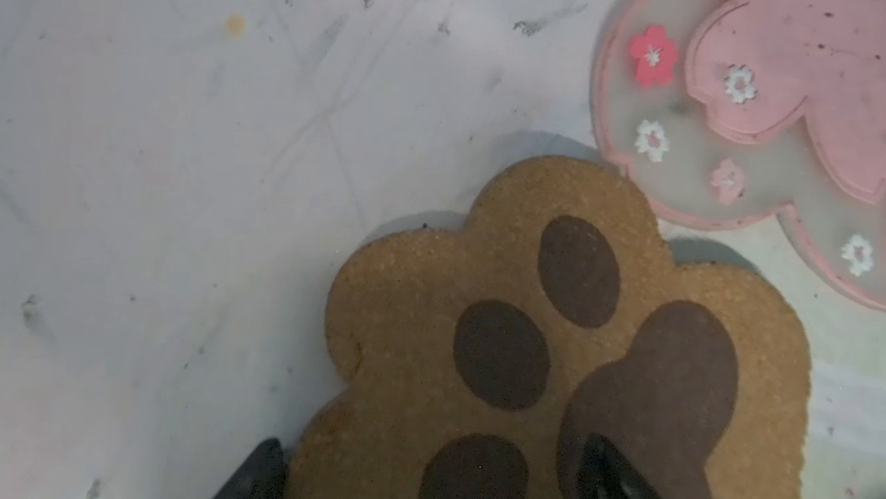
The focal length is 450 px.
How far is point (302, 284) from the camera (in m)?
0.101
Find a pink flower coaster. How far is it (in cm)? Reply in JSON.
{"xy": [815, 35], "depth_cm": 13.2}
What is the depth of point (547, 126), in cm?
11.5
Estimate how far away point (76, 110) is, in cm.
9.7
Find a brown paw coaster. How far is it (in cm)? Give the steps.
Position in the image: (501, 349)
Edges: (332, 359), (809, 359)
Size in pixels = 809 - 332 = 477 px
True size ≈ 12.1 cm
Depth = focal length · true size / size in pixels = 450 · 12.1 / 477 = 11.4 cm
